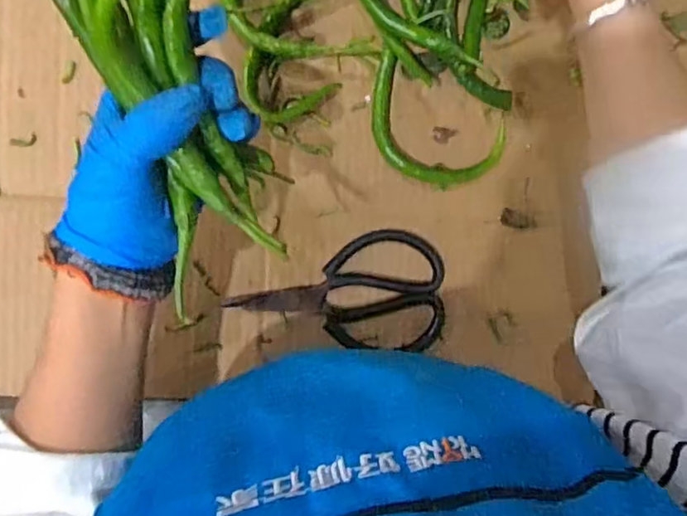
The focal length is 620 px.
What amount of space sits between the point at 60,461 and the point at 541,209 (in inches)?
15.37

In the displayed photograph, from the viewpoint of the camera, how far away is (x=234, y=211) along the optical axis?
1.030 ft

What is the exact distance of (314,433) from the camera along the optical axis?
0.30 meters

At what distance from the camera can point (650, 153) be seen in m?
0.35

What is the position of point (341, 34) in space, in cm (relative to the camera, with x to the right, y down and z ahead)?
(-0.1, -17.1, 47.5)

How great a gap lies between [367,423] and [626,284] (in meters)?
0.18

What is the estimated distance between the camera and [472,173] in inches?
19.64

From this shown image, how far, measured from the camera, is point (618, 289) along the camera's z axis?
0.38m

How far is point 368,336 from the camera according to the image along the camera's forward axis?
19.33 inches

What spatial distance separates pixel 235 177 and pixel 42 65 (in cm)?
22.6

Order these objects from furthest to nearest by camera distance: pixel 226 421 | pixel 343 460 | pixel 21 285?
pixel 21 285
pixel 226 421
pixel 343 460

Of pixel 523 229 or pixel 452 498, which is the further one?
pixel 523 229

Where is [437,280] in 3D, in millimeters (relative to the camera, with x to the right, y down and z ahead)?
(75, 18, 496)

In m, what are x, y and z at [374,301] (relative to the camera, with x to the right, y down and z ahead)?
(0.024, 0.035, 0.492)

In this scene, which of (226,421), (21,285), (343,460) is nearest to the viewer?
(343,460)

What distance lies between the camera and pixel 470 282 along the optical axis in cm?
50.4

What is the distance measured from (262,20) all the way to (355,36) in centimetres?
7.2

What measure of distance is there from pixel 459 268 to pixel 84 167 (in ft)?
0.97

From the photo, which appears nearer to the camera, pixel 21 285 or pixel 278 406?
pixel 278 406

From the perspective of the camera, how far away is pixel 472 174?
1.637 feet

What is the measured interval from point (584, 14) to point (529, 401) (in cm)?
21.4

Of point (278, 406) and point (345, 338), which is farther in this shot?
point (345, 338)

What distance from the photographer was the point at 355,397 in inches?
13.00
